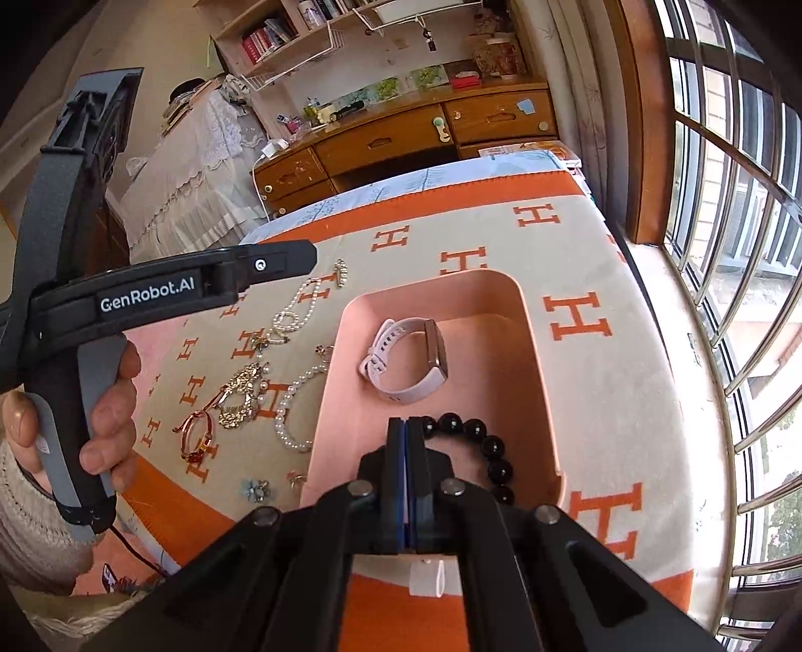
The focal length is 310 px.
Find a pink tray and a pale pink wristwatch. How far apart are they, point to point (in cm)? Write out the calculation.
Pink tray: at (494, 383), depth: about 19.6 cm
Pale pink wristwatch: at (374, 365), depth: about 22.7 cm
Difference across the image: about 8.2 cm
Depth difference = 22.7 - 19.6 = 3.1 cm
Total distance = sqrt(difference across the image^2 + depth difference^2) = sqrt(8.2^2 + 3.1^2) = 8.8 cm
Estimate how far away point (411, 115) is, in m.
0.775
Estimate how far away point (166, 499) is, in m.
0.239
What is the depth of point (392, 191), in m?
0.457
